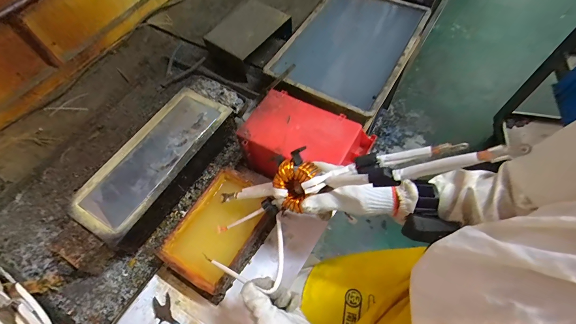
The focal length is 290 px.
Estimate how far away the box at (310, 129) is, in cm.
57.0
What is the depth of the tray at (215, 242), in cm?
53.6
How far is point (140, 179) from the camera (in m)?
0.561
